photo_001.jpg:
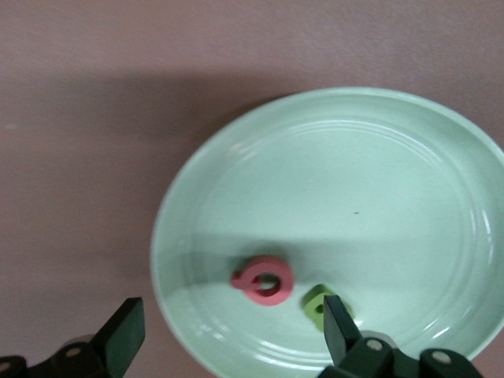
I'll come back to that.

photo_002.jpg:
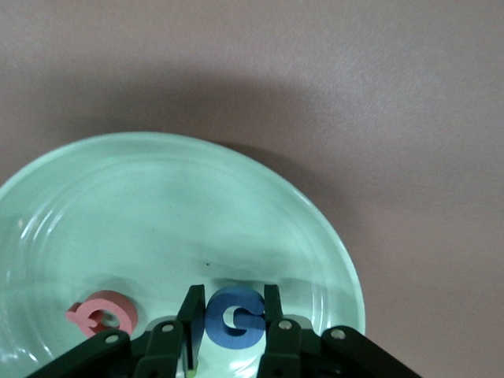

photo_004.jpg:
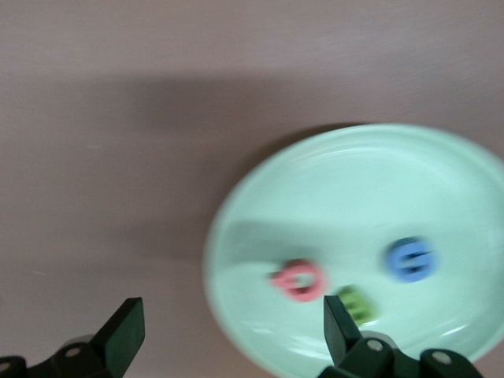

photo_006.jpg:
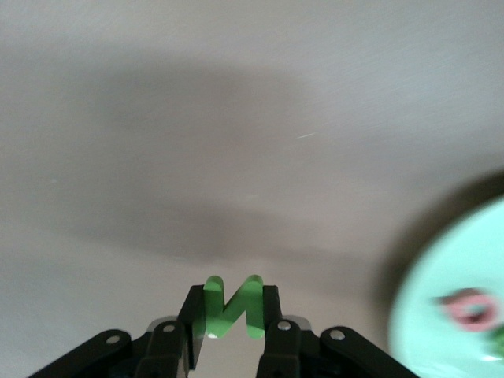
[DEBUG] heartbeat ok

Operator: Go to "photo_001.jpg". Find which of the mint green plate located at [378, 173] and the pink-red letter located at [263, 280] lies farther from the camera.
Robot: That would be the pink-red letter.
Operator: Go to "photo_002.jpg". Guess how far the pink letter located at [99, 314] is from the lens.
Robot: Roughly 17.2 centimeters from the viewpoint.
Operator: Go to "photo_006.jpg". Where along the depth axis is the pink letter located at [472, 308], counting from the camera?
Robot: 21.3 centimeters, roughly.
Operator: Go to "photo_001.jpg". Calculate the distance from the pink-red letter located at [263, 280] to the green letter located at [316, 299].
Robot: The distance is about 3.5 centimeters.
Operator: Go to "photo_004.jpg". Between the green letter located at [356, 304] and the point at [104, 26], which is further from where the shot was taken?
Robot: That's the green letter located at [356, 304].
